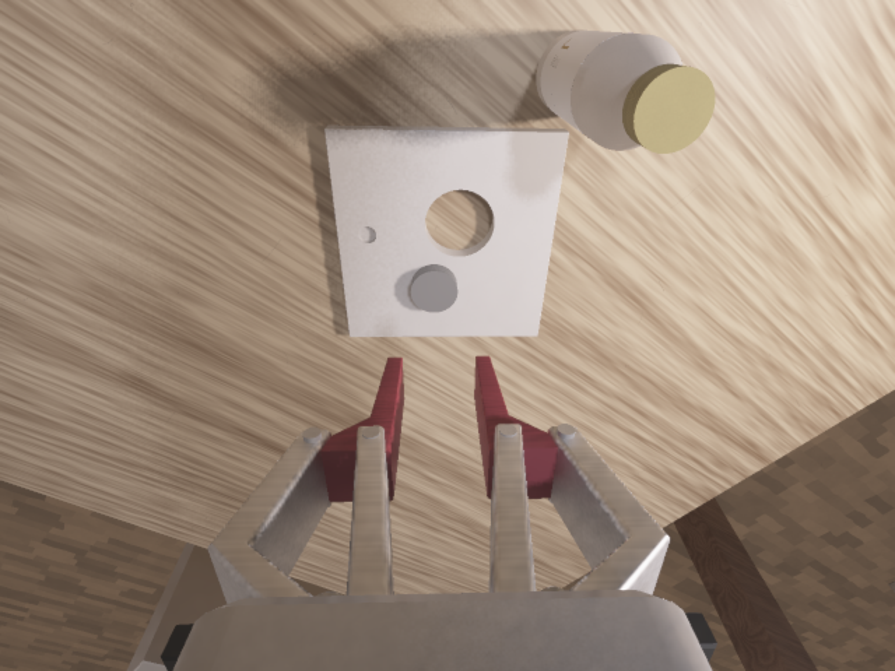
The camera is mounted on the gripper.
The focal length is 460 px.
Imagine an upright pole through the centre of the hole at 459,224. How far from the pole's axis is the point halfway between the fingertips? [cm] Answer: ~2.6 cm
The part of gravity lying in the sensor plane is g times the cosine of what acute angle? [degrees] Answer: ~56°
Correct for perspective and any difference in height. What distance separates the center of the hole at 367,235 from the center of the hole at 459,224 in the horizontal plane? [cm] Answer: ~6.8 cm
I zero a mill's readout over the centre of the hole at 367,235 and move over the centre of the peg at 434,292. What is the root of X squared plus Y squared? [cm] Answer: ~6.4 cm
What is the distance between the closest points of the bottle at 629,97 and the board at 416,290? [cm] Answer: ~0.8 cm
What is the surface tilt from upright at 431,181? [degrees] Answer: ~90°
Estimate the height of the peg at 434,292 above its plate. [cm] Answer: ~1.2 cm
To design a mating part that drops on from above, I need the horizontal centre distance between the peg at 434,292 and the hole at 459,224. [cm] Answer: ~5.3 cm
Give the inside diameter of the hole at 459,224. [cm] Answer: ~5.1 cm
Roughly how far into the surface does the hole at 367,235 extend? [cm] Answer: ~0.5 cm
